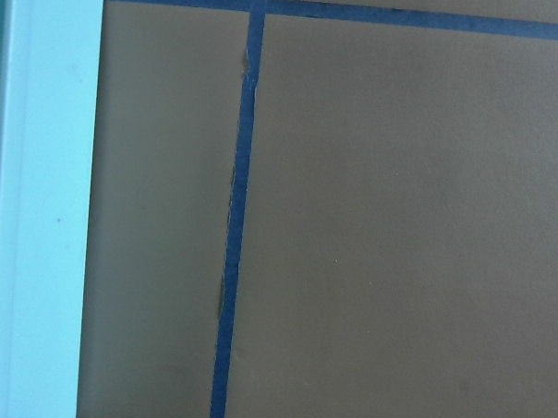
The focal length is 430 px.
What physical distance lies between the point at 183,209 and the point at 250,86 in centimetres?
9.4

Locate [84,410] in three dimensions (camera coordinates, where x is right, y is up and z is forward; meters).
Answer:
(-0.136, -0.141, 0.295)

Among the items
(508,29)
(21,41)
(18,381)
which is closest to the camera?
(21,41)

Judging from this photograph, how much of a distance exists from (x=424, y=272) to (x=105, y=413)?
24.2cm

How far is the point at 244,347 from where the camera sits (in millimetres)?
292

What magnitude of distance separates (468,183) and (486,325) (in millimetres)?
98

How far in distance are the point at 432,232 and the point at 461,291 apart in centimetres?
4.5

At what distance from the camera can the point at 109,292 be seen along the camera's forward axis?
0.292 metres

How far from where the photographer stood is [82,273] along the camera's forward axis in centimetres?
27.6

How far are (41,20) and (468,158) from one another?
258mm

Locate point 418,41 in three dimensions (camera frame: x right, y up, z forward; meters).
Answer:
(0.092, 0.111, 0.283)

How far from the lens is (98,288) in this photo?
0.292 m

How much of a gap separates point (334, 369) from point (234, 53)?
0.738 feet

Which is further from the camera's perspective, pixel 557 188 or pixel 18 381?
pixel 557 188

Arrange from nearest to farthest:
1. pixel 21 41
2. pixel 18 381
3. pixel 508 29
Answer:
1. pixel 21 41
2. pixel 18 381
3. pixel 508 29

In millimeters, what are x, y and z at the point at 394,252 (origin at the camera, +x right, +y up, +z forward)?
(78, -29, 289)

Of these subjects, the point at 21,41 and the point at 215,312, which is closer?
the point at 21,41

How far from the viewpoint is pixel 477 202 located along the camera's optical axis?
11.31 inches

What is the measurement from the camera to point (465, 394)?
292mm

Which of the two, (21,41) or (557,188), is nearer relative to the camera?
(21,41)

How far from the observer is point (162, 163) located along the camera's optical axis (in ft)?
0.946

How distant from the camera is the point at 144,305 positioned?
292 millimetres

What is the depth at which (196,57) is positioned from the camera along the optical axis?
0.285 m
